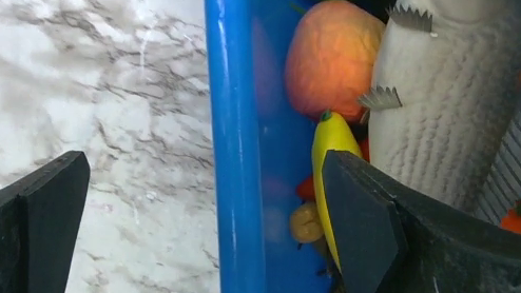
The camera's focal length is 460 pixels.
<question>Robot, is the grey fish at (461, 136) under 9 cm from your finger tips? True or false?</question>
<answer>False.</answer>
